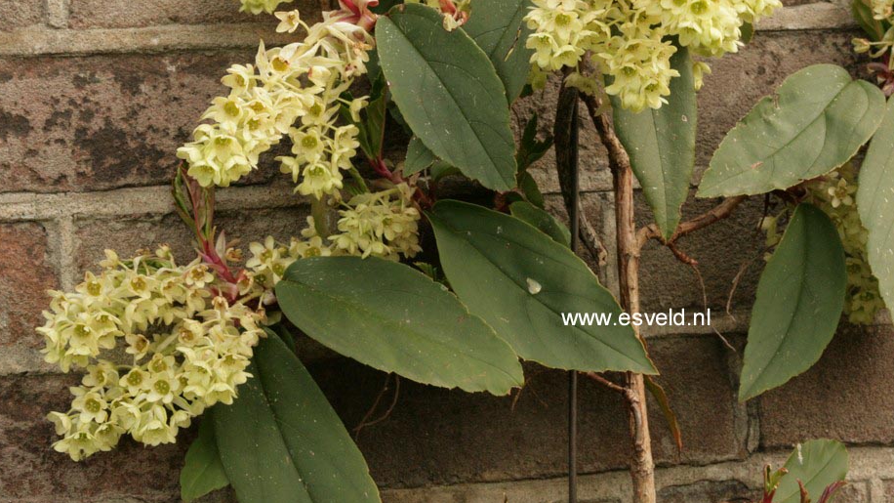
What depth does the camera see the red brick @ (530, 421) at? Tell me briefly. Depth: 64.1 centimetres.
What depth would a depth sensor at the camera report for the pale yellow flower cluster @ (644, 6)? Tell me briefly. The camera is 52.1 centimetres from the pale yellow flower cluster @ (644, 6).
